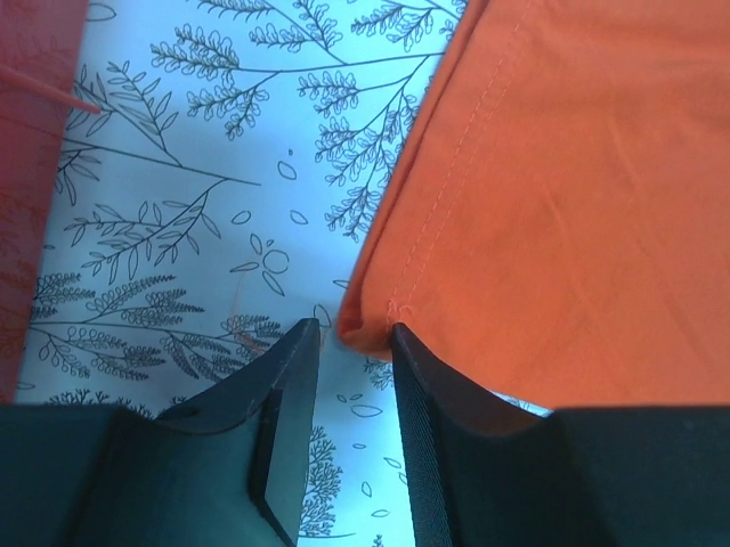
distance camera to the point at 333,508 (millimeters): 165
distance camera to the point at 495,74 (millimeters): 144
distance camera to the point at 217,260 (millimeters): 143
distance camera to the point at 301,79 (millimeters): 137
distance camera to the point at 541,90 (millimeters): 147
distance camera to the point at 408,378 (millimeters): 95
